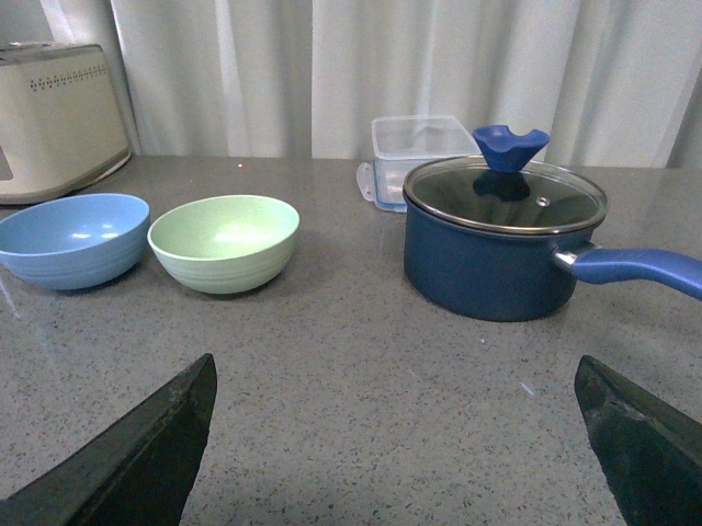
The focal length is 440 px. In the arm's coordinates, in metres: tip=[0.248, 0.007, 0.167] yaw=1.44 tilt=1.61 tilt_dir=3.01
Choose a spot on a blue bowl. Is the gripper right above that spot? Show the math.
Blue bowl: at (64, 258)
Going straight down, the gripper lands: below the picture
Error right in the picture ~ -0.245 m
Error up in the picture ~ 0.236 m
Picture right, in the arm's axes = (cos(yaw), sin(yaw)) = (cos(1.44), sin(1.44)) = (0.130, 0.991)
Picture up, in the arm's axes = (-sin(yaw), cos(yaw)) = (-0.991, 0.130)
Move = error right * picture right + error up * picture up = -0.245 * (0.130, 0.991) + 0.236 * (-0.991, 0.130) = (-0.266, -0.212) m
Target = tip + move = (0.248, 0.007) + (-0.266, -0.212) = (-0.018, -0.205) m
Distance to move = sqrt((-0.266)**2 + (-0.212)**2) = 0.340 m
Lined up (within 0.02 m)? 0.340 >= 0.02, so no
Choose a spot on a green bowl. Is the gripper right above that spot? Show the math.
Green bowl: at (225, 243)
Going straight down, the gripper lands: below the picture
Error right in the picture ~ -0.141 m
Error up in the picture ~ 0.324 m
Picture right, in the arm's axes = (cos(yaw), sin(yaw)) = (cos(1.44), sin(1.44)) = (0.130, 0.991)
Picture up, in the arm's axes = (-sin(yaw), cos(yaw)) = (-0.991, 0.130)
Move = error right * picture right + error up * picture up = -0.141 * (0.130, 0.991) + 0.324 * (-0.991, 0.130) = (-0.339, -0.098) m
Target = tip + move = (0.248, 0.007) + (-0.339, -0.098) = (-0.091, -0.091) m
Distance to move = sqrt((-0.339)**2 + (-0.098)**2) = 0.353 m
Lined up (within 0.02 m)? 0.353 >= 0.02, so no
